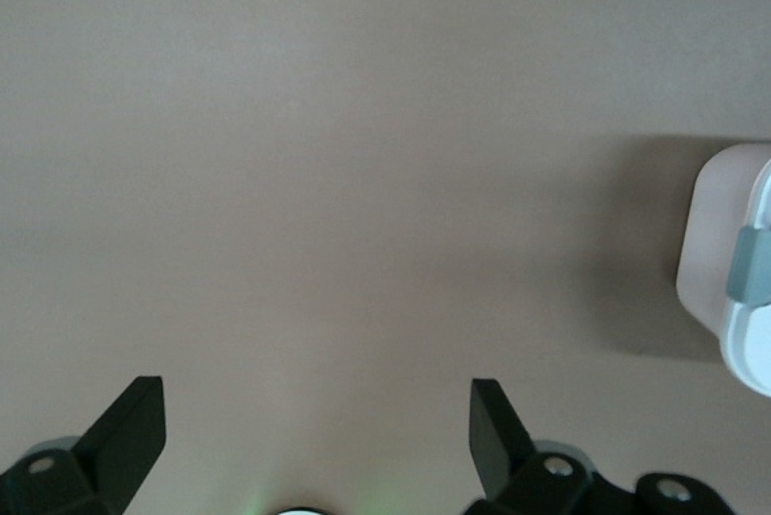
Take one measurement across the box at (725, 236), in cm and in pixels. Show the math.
Actual span: about 20.9 cm
Opposite edges: (725, 149), (725, 361)
Span in the image = 361 - 149 = 212 px
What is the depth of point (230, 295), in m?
0.638
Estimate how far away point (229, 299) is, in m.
0.639
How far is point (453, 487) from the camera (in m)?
0.664
